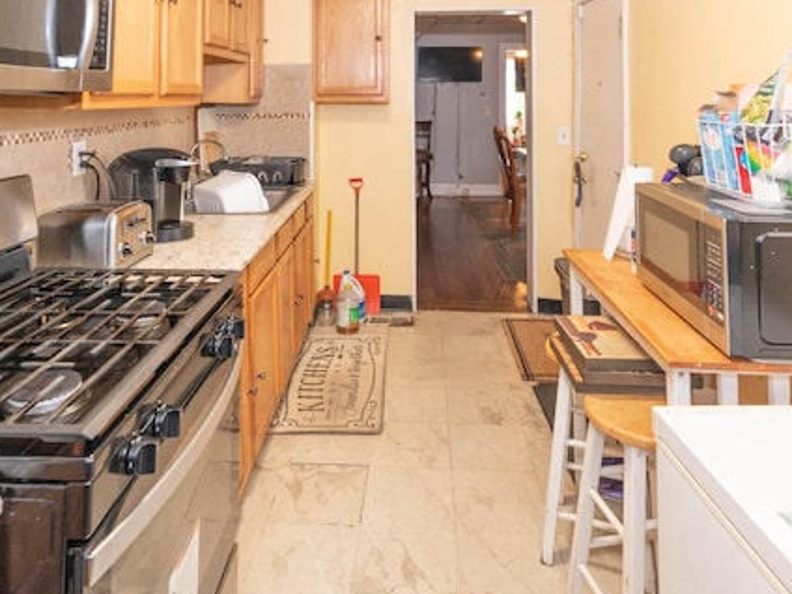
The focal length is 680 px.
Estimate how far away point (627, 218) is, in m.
2.20
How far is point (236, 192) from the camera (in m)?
3.06
